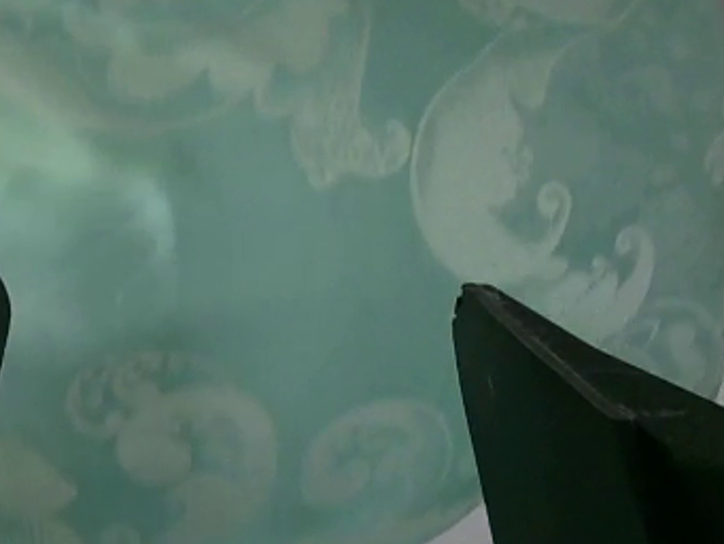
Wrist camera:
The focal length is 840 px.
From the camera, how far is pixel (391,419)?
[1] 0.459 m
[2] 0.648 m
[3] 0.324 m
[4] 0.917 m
[3] 0.324 m
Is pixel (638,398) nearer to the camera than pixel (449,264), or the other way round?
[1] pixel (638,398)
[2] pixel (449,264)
[1] pixel (638,398)
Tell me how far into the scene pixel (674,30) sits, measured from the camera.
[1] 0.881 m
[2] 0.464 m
[2] 0.464 m
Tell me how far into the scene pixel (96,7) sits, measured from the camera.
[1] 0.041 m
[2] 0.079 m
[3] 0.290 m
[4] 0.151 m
[3] 0.290 m
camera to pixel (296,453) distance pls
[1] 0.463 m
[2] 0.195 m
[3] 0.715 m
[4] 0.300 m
[4] 0.300 m
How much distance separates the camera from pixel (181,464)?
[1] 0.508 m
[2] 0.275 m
[2] 0.275 m
